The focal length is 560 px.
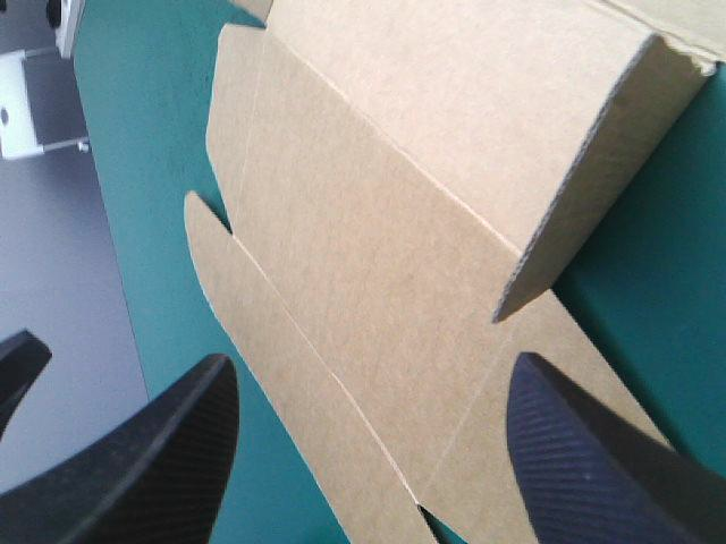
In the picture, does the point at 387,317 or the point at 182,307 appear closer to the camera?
the point at 387,317

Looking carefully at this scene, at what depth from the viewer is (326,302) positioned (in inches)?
15.63

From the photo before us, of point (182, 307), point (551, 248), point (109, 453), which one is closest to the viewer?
point (109, 453)

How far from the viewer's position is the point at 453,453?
31.1 cm

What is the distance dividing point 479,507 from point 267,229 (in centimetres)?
25.4

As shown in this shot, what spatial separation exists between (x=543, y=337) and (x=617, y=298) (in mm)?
38

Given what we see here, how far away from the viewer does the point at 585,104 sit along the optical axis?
228 mm

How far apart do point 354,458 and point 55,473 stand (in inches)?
13.47

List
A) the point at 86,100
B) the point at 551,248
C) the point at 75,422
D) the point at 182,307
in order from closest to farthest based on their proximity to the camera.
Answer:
the point at 551,248 < the point at 182,307 < the point at 86,100 < the point at 75,422

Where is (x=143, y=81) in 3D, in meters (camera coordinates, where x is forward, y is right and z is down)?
(0.650, -0.252, -0.190)

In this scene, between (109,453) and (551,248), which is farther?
(551,248)

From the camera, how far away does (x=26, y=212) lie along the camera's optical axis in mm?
1660

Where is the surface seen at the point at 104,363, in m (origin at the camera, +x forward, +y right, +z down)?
(1.646, -0.750, 0.343)

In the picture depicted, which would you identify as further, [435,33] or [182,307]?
[182,307]

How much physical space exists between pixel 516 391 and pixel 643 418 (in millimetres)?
142

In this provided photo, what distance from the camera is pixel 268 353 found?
0.480 meters

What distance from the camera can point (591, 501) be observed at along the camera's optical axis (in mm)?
82

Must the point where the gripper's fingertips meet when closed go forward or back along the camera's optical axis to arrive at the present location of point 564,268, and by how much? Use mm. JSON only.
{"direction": "forward", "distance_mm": 100}

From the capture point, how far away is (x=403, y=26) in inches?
12.00

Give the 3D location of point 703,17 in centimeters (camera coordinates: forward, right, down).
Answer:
(19.4, 11.7, -7.8)

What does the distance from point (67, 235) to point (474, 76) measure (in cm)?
170.6

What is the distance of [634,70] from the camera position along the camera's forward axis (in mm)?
134

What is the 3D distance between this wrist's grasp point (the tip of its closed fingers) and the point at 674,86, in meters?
0.131

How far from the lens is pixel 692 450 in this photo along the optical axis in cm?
21.3

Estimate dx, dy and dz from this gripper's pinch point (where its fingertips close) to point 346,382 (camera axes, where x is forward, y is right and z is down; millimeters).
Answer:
(269, -12, 63)

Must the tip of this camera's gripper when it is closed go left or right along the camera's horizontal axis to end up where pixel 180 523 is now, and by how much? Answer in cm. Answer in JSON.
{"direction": "left", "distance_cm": 3.0}

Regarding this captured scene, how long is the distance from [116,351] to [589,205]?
1717mm
